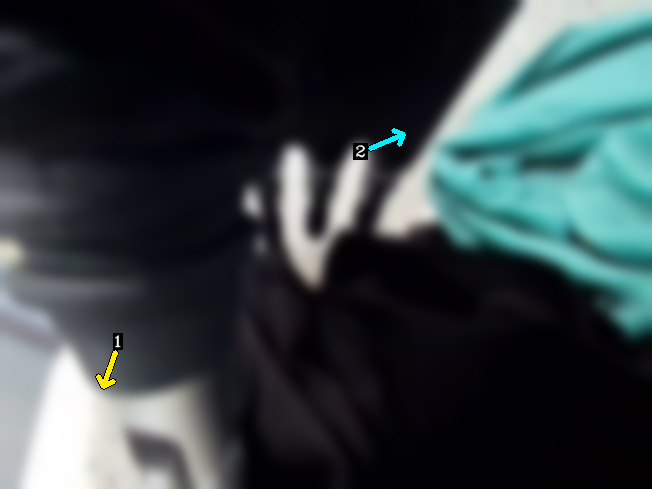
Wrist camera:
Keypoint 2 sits 0.079 metres from the camera.
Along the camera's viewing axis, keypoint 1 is 0.074 metres out.
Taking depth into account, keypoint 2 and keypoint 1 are 0.097 metres apart.
